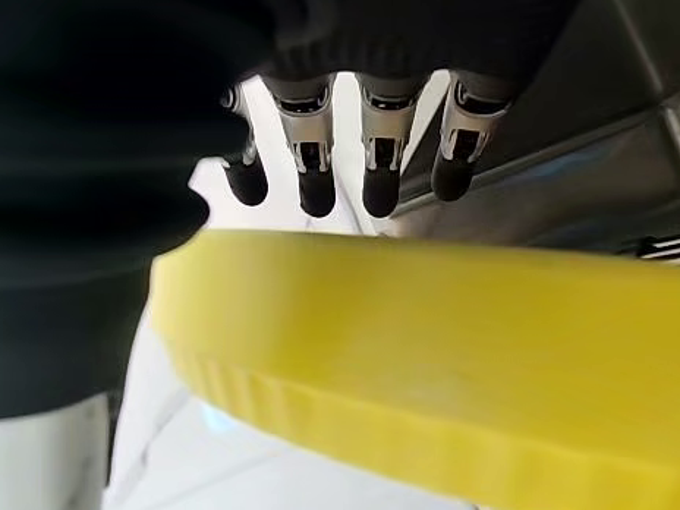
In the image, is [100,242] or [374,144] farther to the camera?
[374,144]

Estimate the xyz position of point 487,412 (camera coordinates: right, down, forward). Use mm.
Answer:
(27, 29, 85)

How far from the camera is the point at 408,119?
0.151m

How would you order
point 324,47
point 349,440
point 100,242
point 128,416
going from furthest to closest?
point 128,416
point 349,440
point 324,47
point 100,242

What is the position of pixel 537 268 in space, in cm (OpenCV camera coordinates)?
(3.8, 0.3, 8.8)

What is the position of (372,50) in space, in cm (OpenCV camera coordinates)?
(0.6, -3.5, 8.2)

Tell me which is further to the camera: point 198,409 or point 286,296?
point 198,409

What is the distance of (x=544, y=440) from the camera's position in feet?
0.260

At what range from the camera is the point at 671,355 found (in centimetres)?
7.7

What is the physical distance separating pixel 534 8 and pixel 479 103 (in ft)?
0.207

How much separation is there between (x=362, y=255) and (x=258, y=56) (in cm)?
4.9

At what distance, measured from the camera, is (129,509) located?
43.2cm

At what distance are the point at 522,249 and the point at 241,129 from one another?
2.28 inches

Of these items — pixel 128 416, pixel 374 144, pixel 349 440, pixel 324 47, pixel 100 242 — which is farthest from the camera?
pixel 128 416

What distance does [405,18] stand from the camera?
7.3cm

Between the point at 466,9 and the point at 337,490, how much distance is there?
458mm

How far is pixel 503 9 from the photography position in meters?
0.070

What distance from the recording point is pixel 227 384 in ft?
0.365

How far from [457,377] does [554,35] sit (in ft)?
0.207

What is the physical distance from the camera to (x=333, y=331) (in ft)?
0.324

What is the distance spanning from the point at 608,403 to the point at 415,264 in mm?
42

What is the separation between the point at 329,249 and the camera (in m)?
0.105

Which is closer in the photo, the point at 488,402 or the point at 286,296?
the point at 488,402
